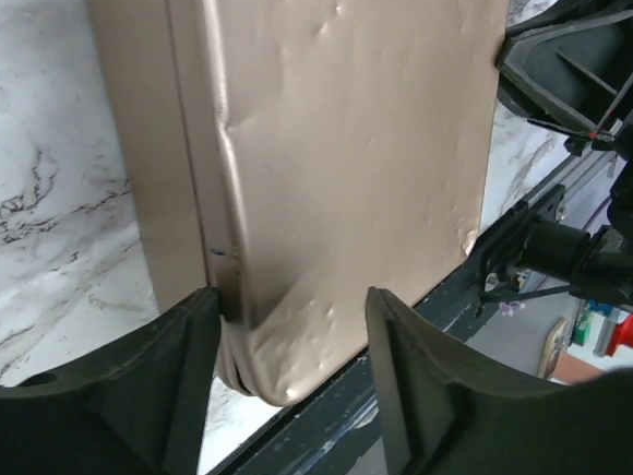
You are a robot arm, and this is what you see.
Measured from the camera, the point at 326,10 sits behind the point at 164,398 by 4 cm.
Measured from the camera, the point at 418,228 sits behind the point at 375,23 by 6 cm.
Measured from the camera, the point at 611,334 sits behind the point at 11,70 by 118 cm.
The point at 476,256 has a depth from the camera of 44 cm.
From the point at 476,256 to the point at 375,23 it is 34 cm.
